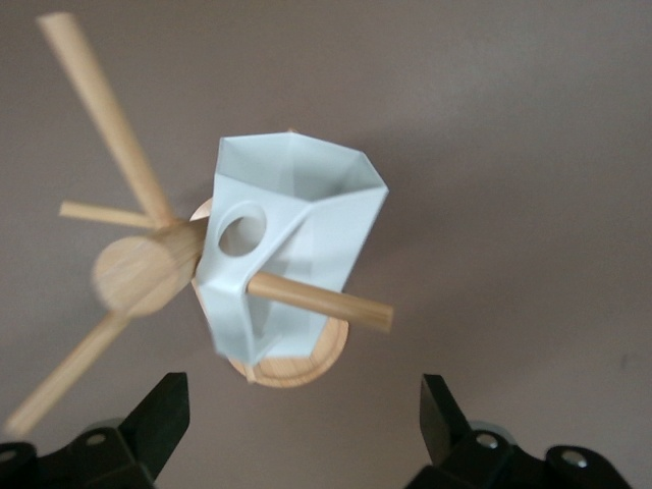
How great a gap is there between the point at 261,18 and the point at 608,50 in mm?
380

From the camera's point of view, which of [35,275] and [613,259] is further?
[613,259]

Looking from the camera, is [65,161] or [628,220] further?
[628,220]

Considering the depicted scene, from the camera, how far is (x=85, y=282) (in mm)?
396

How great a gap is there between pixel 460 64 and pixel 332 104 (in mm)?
145

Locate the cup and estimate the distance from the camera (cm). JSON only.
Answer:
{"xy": [294, 228], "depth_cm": 15.3}

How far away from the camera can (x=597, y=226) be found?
0.459m

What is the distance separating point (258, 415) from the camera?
1.427 feet

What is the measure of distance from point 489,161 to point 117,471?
437mm

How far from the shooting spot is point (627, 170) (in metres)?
0.455

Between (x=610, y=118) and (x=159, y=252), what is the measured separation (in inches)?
20.26

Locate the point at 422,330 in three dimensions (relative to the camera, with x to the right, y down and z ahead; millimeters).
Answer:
(105, 93, 447)

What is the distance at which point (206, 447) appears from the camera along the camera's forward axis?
1.418 ft

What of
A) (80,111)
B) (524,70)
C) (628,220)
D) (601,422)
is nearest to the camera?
(80,111)

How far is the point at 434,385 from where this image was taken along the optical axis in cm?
13.9

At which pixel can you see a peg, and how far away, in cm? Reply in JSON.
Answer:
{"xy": [332, 305], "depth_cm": 14.2}

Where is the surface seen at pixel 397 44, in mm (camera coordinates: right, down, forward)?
(71, -212, 406)

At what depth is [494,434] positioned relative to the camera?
112 mm

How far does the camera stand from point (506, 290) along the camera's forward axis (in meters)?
0.454
